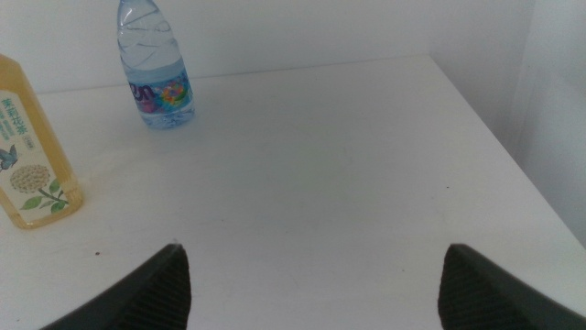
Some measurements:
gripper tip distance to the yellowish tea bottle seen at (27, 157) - 313 mm.
